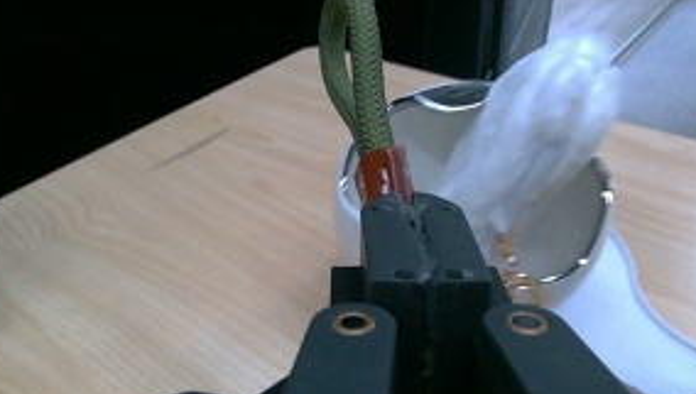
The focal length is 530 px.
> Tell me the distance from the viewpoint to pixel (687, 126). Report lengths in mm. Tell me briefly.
Around 1657 mm.
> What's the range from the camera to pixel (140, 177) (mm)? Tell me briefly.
About 446 mm from the camera.
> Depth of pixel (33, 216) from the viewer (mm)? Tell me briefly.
Roughly 414 mm.
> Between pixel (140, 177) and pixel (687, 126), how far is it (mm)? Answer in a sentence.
I get 1753 mm.
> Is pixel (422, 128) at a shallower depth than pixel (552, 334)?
no
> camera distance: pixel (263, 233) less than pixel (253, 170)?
yes
